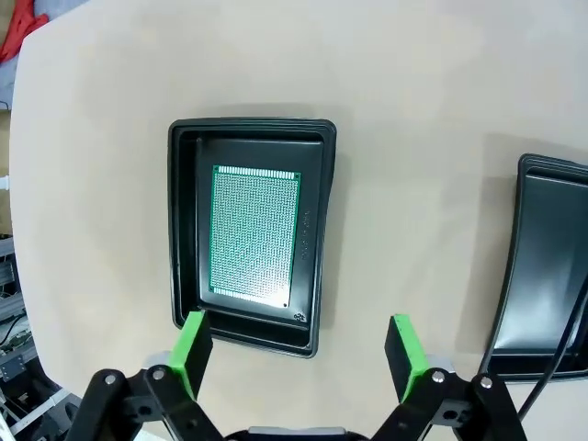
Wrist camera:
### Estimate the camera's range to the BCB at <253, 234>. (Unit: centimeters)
28.4 cm, roughly.

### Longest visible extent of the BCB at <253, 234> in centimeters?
It's about 11.9 cm long.

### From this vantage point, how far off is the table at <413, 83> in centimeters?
It's roughly 23.0 cm from the lens.

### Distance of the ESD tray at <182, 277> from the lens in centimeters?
Looks like 28.7 cm.

